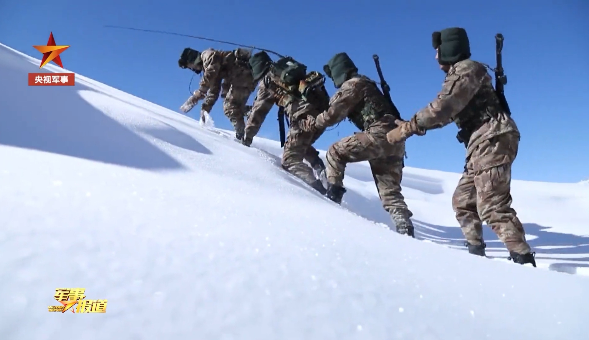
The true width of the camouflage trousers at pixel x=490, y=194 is 0.38 m.
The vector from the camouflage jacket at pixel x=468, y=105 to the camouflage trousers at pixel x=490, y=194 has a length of 0.65 m.
